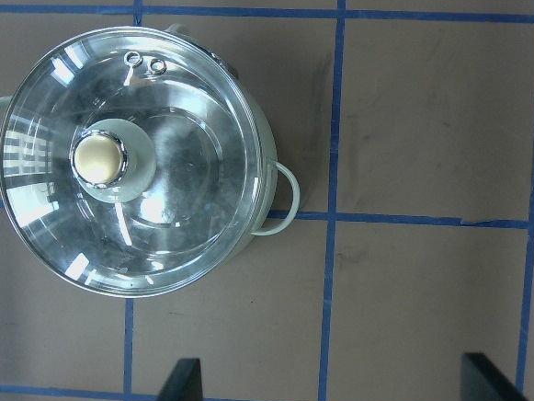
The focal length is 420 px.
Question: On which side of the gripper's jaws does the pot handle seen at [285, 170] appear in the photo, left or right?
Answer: Left.

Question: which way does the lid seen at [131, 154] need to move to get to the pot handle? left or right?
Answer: Right.

